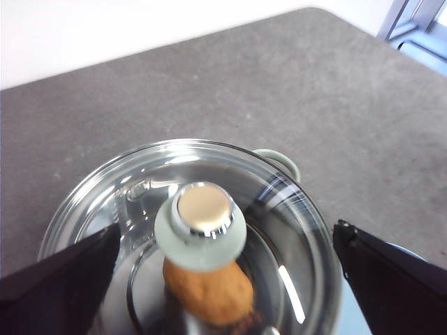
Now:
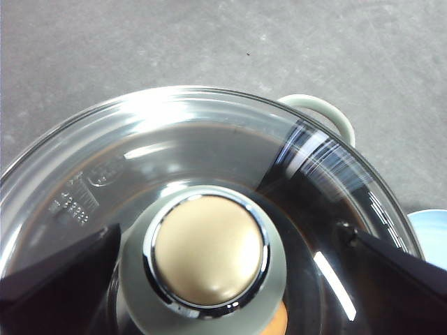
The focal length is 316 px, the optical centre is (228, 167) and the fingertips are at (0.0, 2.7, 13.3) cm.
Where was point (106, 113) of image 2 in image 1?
[143, 152]
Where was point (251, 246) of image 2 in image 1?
[224, 207]
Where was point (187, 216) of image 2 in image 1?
[194, 193]
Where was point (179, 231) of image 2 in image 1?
[190, 199]
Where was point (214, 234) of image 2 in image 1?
[207, 201]
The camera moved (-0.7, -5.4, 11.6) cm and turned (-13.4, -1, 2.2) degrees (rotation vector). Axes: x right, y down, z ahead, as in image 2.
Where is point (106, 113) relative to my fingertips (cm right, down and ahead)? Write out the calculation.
Same point in image 1: (143, 152)
Lens distortion: small
Corrected for the turn = (143, 152) rotated by (13.4, 1, -2.2) degrees = (144, 79)
Shift in x = 144 - 106 = 38 px
Pixels from centre = 144 - 228 = -84 px
Depth = (focal length * move right - pixels from centre * move ahead) / shift = (316 * (-0.7) - (-84) * 11.6) / 38 = (-221.2 - (-974.4)) / 38 = 753.2 / 38 = 19.8 cm
Right of the camera = (x - centre x) * depth / focal length = (106 - 228) * 19.8 / 316 = -7.6 cm
Down from the camera = (y - centre y) * depth / focal length = (113 - 167) * 19.8 / 316 = -3.4 cm
Offset = (right, down, depth) - fingertips = (-7.6, -3.4, 19.8) - (0.0, 2.7, 13.3) = (-7.6, -6.1, 6.5) cm
If I closed now, would that point be between the fingertips? no
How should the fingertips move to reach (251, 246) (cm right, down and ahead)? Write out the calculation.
Same point in image 1: (224, 207)
Lens distortion: small
Corrected for the turn = (224, 207) rotated by (13.4, 1, -2.2) degrees = (230, 133)
Shift in y = 133 - 246 = -113 px
Pixels from centre = 133 - 167 = -34 px
Depth = (focal length * move down - pixels from centre * move ahead) / shift = (316 * (-5.4) - (-34) * 11.6) / (-113) = (-1706.4 - (-394.4)) / (-113) = -1312 / (-113) = 11.6 cm
Right of the camera = (x - centre x) * depth / focal length = (251 - 228) * 11.6 / 316 = 0.8 cm
Down from the camera = (y - centre y) * depth / focal length = (246 - 167) * 11.6 / 316 = 2.9 cm
Offset = (right, down, depth) - fingertips = (0.8, 2.9, 11.6) - (0.0, 2.7, 13.3) = (0.8, 0.2, -1.7) cm
If I closed now, would that point be between the fingertips? yes
